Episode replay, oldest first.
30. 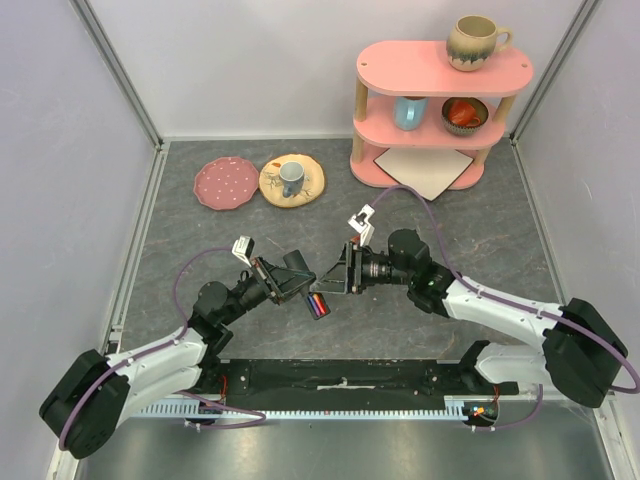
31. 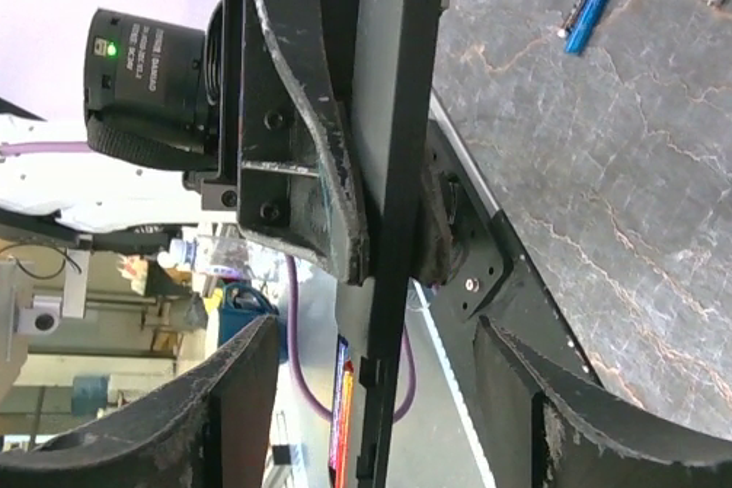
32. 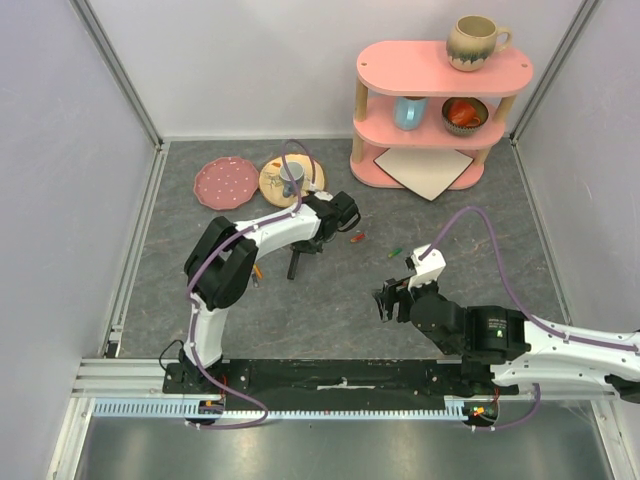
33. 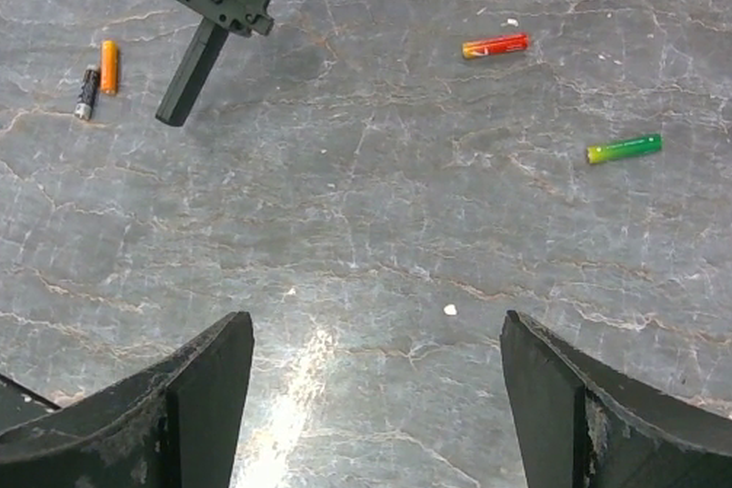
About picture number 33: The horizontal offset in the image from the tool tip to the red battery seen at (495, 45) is 8.0 cm right.
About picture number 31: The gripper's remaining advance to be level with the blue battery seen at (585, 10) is 26.8 cm.
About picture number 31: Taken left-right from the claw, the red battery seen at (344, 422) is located 0.9 cm left.
